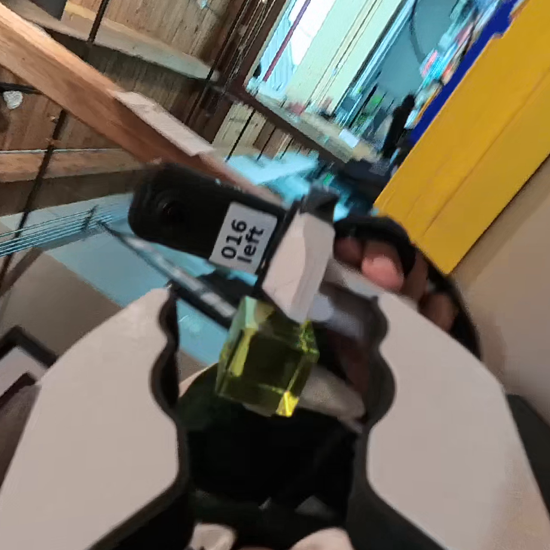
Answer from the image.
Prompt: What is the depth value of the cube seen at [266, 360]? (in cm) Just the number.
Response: 14.1

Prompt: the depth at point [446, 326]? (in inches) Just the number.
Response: 9.0

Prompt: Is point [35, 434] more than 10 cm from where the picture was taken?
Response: no

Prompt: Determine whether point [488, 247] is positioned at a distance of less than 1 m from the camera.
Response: yes

